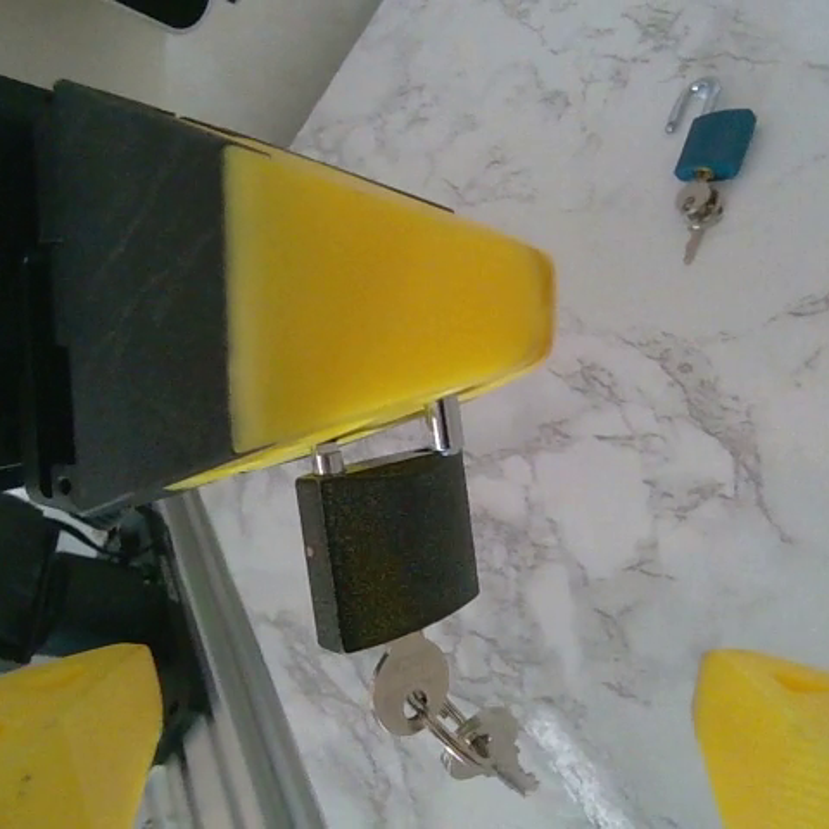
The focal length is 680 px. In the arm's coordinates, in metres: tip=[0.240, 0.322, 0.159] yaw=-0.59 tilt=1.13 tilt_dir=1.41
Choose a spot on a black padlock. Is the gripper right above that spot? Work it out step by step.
Black padlock: at (389, 539)
Going straight down, the gripper lands at: (774, 753)
Offset right in the image ≈ -0.007 m
Offset up in the image ≈ 0.022 m
Image right, in the arm's axes = (cos(yaw), sin(yaw)) = (cos(-0.59), sin(-0.59)) = (0.831, -0.556)
Image up, in the arm's axes = (-sin(yaw), cos(yaw)) = (0.556, 0.831)
Move = offset right · image right + offset up · image up = -0.007 · (0.831, -0.556) + 0.022 · (0.556, 0.831) = (0.006, 0.022) m
New position = tip + move = (0.240, 0.322) + (0.006, 0.022) = (0.246, 0.344) m
Distance to move = √(0.006² + 0.022²) = 0.023 m
Lined up (within 0.02 m)? 0.023 ≥ 0.02, so no
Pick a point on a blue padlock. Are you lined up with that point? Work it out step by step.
Blue padlock: at (719, 139)
Going straight down, the gripper lands at: (774, 753)
Offset right in the image ≈ 0.038 m (measured parallel to the ground, though from here the point appears left of the landing spot)
Offset up in the image ≈ 0.208 m
Image right, in the arm's axes = (cos(yaw), sin(yaw)) = (cos(-0.59), sin(-0.59)) = (0.831, -0.556)
Image up, in the arm's axes = (-sin(yaw), cos(yaw)) = (0.556, 0.831)
Move = offset right · image right + offset up · image up = 0.038 · (0.831, -0.556) + 0.208 · (0.556, 0.831) = (0.147, 0.152) m
New position = tip + move = (0.240, 0.322) + (0.147, 0.152) = (0.387, 0.474) m
Distance to move = √(0.147² + 0.152²) = 0.211 m
Lined up (within 0.02 m)? 0.211 ≥ 0.02, so no
